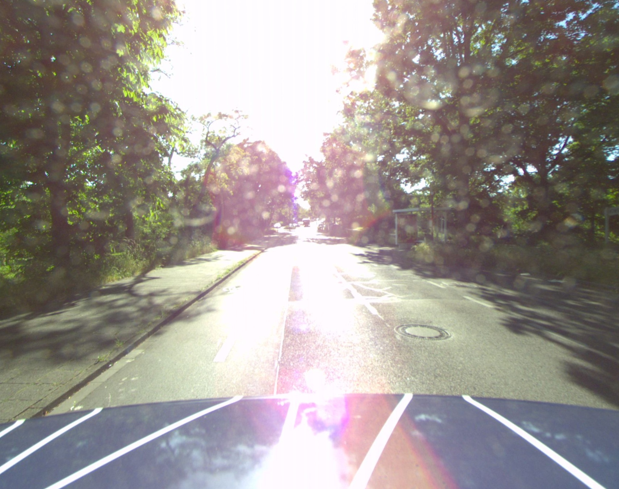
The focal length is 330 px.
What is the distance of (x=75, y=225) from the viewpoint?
1080 cm

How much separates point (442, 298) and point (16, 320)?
332 inches

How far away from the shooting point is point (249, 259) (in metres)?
15.9

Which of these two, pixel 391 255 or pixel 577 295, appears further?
pixel 391 255

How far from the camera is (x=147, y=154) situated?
7939 mm

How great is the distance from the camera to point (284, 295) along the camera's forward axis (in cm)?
808

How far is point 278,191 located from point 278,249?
2069 cm

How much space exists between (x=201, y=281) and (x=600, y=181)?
19.3m

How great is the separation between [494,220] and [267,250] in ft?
66.0

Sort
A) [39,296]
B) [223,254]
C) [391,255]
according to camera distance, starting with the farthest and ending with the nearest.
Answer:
[223,254]
[391,255]
[39,296]

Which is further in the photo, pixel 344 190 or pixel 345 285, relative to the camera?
pixel 344 190

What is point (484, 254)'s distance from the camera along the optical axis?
1339 centimetres

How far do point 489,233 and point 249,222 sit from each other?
1063 inches

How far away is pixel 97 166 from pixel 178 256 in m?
5.07

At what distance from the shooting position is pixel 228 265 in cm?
1359

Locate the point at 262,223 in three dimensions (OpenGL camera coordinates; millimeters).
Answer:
(-7607, 3447, -51942)

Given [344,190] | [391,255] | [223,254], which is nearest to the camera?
[391,255]

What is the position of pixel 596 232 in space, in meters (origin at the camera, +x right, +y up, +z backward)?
(17.93, 0.82, -21.44)

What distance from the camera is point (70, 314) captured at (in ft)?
19.9

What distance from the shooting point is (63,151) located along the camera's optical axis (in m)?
8.62

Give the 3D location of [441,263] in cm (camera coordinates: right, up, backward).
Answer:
(497, -68, -1280)

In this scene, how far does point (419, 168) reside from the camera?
2942 centimetres

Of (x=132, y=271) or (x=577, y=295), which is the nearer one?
(x=577, y=295)
